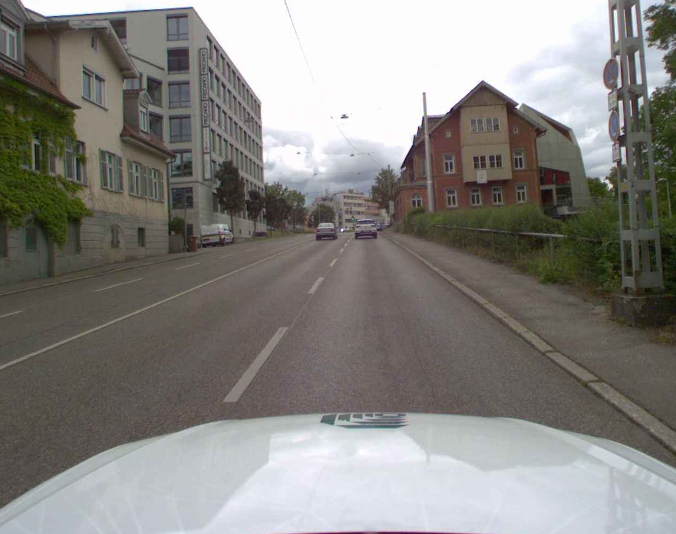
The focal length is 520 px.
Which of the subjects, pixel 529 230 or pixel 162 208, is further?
pixel 162 208

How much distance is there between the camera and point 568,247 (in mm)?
9817

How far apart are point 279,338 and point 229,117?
6185cm

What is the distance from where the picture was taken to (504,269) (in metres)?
13.0

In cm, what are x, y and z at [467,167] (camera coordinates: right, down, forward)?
(1240, -931, 4815)

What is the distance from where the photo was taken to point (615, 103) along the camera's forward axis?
6359mm

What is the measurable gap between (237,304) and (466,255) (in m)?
9.84

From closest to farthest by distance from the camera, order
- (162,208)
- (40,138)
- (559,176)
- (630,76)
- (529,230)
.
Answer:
(630,76) < (529,230) < (40,138) < (162,208) < (559,176)

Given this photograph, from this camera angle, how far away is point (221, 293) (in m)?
11.5

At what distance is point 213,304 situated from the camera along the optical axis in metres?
10.1

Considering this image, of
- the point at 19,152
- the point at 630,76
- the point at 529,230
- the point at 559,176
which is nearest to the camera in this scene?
the point at 630,76

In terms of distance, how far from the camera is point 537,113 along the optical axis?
58.2 meters

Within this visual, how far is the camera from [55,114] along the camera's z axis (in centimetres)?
2030

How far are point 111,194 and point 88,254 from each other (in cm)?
342

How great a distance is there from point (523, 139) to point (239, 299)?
1781 inches

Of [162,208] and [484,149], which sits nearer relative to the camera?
[162,208]

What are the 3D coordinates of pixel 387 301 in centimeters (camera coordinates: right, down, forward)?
(93, 60, 955)

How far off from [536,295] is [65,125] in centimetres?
1973

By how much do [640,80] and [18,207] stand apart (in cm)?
1866

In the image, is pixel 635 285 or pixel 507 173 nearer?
pixel 635 285

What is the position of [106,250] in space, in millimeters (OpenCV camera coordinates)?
(-10498, -814, 24321)

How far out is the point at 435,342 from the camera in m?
6.45

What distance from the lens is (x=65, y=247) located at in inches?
838
